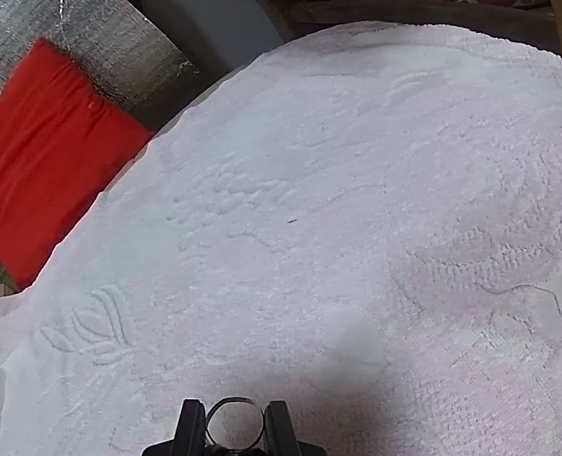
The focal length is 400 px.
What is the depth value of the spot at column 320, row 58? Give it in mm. 411
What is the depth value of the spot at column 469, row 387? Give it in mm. 147
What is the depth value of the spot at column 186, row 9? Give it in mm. 856
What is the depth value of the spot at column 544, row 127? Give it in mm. 206
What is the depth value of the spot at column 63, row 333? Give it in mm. 369
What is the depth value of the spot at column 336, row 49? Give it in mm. 407
